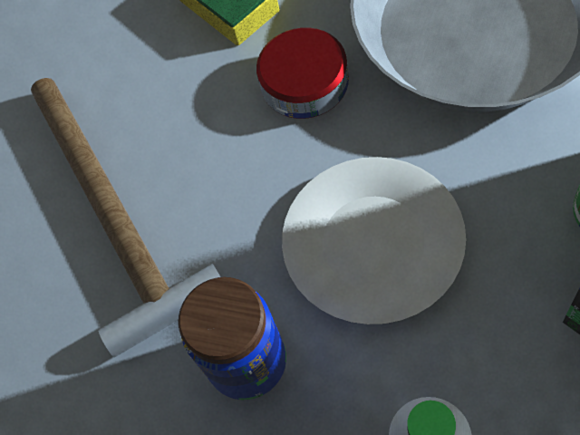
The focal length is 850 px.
Operator: What distance separates the point at 565,180 from the camera?
Robot: 0.742 m.
Operator: Would you say the jar seen at 232,338 sits under 1 m away from the camera?
Robot: Yes.
Operator: How far does the hammer seen at 117,231 lie from the point of view of this shot?
Robot: 0.746 m.
Operator: Work out how far the can seen at 303,72 is from the plate seen at 373,240.
Robot: 0.171 m.
Operator: From this vantage point, how far off is the point at 409,298?
Robot: 0.701 m.
